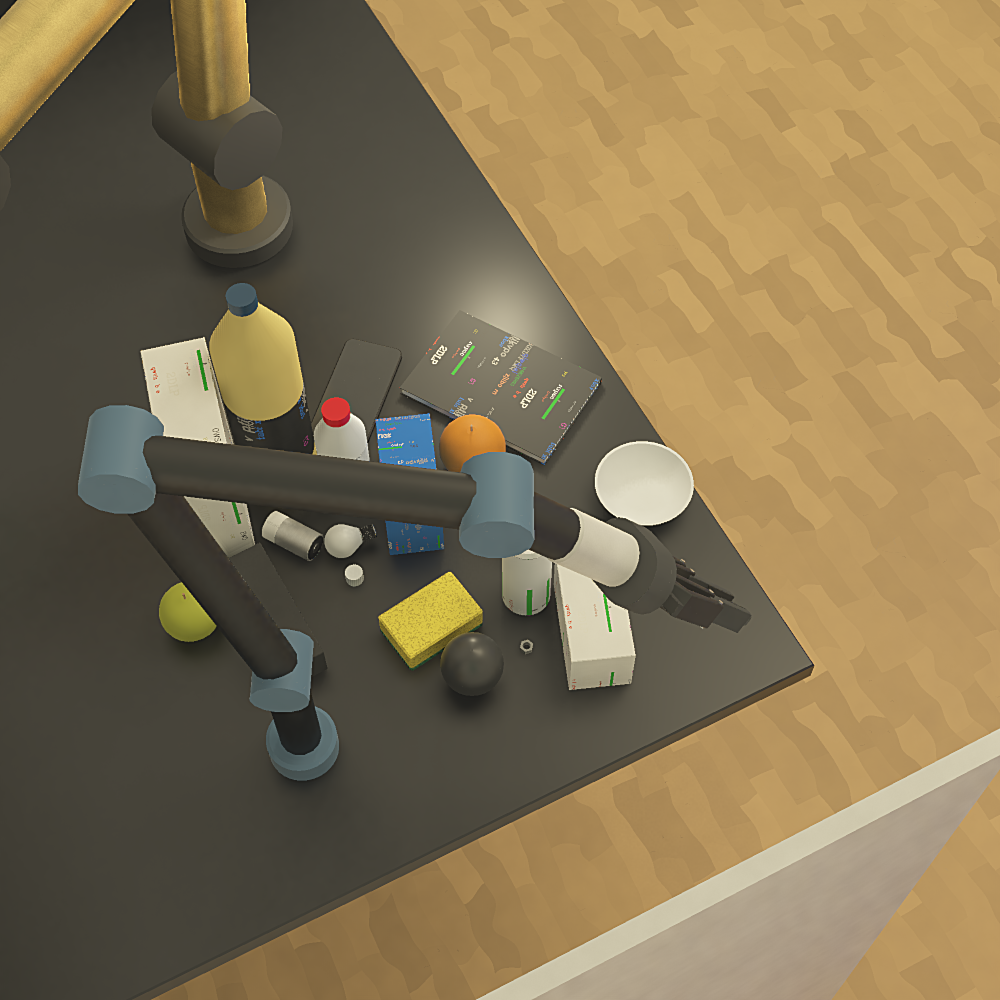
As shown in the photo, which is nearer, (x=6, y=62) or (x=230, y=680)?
(x=6, y=62)

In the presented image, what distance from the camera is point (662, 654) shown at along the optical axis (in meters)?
1.668

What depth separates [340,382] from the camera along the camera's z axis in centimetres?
184.7

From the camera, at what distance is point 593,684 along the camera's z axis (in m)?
1.641

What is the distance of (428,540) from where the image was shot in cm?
171.5

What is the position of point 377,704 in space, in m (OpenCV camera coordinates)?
(-0.130, 0.217, 1.639)

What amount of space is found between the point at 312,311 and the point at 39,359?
33.4cm

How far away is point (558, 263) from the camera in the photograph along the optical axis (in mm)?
2982

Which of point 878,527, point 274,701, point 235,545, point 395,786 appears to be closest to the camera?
point 274,701

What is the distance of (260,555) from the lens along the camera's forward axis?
168.6cm

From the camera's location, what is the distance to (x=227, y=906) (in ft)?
5.011

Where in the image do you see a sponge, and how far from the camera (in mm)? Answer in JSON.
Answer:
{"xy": [430, 620], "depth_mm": 1653}

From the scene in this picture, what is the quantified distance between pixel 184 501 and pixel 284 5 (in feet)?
4.023

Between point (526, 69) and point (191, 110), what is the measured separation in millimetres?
1607

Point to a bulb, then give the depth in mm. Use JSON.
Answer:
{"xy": [347, 539], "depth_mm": 1705}

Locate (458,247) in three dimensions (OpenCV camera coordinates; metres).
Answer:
(-0.053, -0.321, 1.966)

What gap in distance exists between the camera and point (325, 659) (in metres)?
1.667

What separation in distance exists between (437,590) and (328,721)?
188mm

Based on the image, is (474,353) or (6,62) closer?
(6,62)
